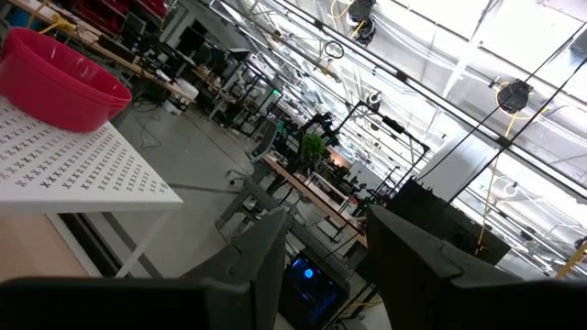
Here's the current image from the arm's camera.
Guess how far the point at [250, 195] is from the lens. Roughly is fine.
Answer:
9 ft
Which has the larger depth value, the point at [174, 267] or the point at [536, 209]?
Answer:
the point at [536, 209]
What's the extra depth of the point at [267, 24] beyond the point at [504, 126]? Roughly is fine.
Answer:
4 ft
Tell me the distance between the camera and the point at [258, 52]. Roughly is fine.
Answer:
17 ft
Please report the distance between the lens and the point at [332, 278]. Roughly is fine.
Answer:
7 ft
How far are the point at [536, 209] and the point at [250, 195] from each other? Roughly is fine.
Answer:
13 ft
